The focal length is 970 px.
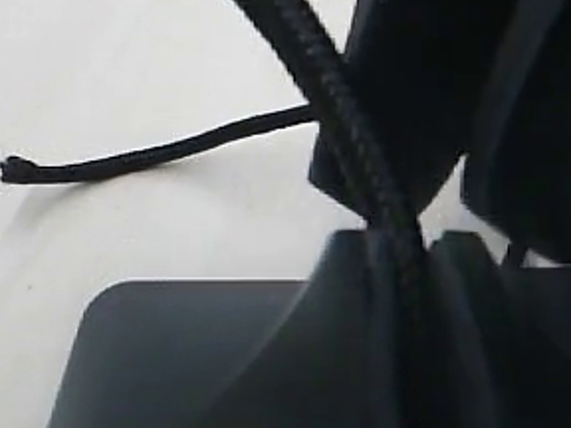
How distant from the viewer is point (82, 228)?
399 millimetres

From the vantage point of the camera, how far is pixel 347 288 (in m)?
0.112

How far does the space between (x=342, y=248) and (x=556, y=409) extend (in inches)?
1.88

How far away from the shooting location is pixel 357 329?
0.101 metres

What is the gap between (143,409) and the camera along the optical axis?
268 mm

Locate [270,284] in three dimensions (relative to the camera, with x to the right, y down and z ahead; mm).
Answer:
(-4, 20, 284)

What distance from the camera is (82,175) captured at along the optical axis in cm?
41.4

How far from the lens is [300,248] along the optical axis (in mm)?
370

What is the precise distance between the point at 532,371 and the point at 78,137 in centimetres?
36.6

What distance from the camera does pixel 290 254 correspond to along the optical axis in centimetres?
36.9

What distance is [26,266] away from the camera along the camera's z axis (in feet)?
1.290

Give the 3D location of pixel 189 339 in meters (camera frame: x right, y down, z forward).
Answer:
(-0.025, 0.033, 0.277)

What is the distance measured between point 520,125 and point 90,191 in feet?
0.933

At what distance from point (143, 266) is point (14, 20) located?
0.178 m

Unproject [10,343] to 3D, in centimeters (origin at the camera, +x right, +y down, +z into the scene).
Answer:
(-9.5, 4.4, 37.2)

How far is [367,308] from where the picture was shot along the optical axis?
0.106 meters
